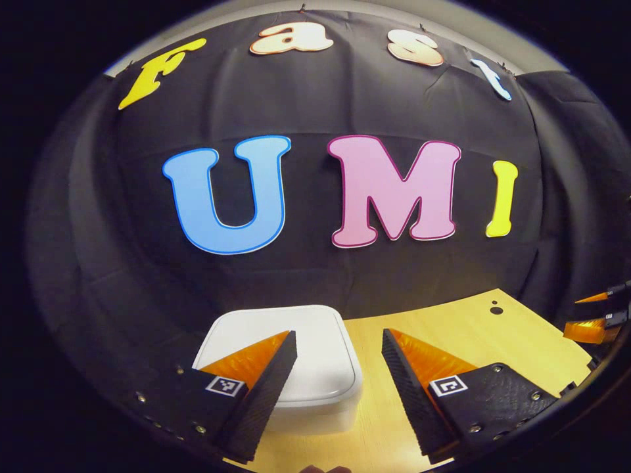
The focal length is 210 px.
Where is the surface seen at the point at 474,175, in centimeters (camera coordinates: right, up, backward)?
(45.4, 20.8, -46.0)

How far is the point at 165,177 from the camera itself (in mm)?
433

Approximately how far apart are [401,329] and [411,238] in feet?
1.124

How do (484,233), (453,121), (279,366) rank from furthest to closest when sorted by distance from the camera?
(484,233) > (453,121) > (279,366)

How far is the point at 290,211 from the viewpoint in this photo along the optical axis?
501 mm

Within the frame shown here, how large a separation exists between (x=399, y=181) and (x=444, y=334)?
1.791 ft

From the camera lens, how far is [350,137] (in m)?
0.433

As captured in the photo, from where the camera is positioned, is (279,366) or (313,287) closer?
(279,366)

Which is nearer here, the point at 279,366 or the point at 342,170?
the point at 279,366

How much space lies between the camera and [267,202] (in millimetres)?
484

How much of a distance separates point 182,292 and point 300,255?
0.433m

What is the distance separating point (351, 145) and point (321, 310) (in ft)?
1.310

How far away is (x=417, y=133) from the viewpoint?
0.424 m

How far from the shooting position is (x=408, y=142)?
0.434 meters

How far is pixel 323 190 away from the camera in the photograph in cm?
48.3

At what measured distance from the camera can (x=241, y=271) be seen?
556 mm

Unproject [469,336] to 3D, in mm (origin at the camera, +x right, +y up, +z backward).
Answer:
(474, -360, -457)

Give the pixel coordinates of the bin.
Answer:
[312,417]
